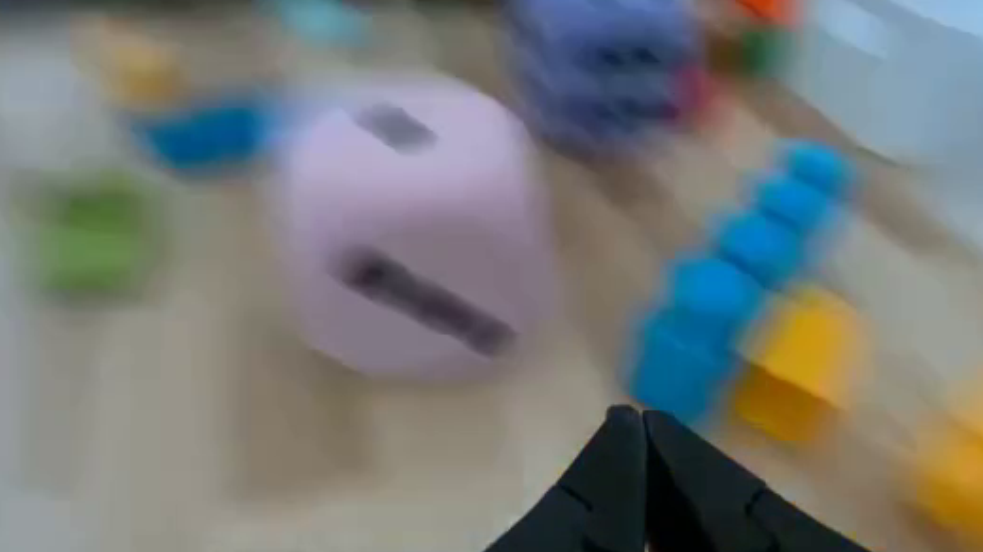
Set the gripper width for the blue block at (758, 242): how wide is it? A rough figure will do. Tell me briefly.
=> Maybe 30 mm.
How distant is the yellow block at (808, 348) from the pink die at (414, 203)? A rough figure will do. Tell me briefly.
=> Close to 139 mm.
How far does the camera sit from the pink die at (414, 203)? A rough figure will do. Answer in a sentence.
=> I'd estimate 178 mm.
